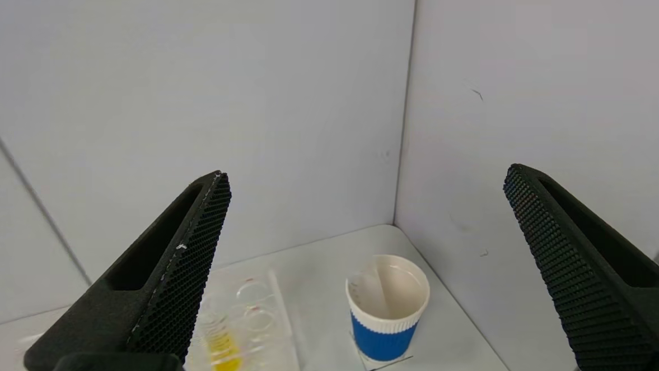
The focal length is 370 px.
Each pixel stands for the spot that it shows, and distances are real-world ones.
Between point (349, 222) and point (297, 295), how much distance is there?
0.428 feet

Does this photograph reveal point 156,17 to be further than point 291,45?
No

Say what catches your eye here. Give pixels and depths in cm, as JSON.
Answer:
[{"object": "yellow tube", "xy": [223, 343], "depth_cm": 32.1}]

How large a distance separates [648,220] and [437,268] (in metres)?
0.263

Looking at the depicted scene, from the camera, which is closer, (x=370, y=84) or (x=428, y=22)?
(x=428, y=22)

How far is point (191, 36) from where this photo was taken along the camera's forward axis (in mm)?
326

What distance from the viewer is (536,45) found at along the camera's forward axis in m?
0.253

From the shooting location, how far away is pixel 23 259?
386 millimetres

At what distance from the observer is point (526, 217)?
109 mm

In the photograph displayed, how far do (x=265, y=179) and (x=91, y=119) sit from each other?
0.179 metres

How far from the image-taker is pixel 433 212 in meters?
0.431

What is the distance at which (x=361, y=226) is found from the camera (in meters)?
0.531

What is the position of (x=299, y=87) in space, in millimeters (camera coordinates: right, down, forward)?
(-31, -102, 384)

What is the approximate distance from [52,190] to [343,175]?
0.307m

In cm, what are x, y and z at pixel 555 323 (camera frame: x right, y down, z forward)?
(18.3, 11.2, 28.6)

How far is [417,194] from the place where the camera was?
458 millimetres

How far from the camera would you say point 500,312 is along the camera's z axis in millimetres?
349

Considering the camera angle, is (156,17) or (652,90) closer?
(652,90)
